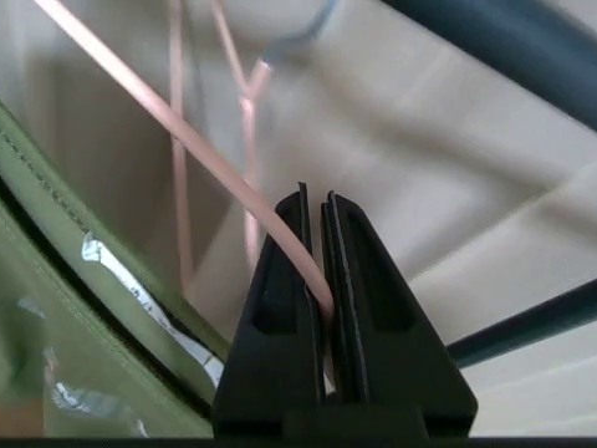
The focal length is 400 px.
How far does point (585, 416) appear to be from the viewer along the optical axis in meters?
0.704

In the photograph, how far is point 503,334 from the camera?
11.00 inches

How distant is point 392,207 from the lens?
0.495 meters

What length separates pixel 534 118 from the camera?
378mm

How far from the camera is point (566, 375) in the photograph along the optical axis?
0.635 m

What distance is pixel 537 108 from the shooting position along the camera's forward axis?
36.7 cm

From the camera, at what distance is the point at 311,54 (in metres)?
0.377

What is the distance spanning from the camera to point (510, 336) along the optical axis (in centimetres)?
27.6

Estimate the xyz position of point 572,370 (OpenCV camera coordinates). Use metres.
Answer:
(0.421, 0.225, 0.622)

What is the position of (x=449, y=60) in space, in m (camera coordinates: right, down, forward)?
(0.130, -0.141, 0.348)

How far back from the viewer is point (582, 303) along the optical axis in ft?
0.795
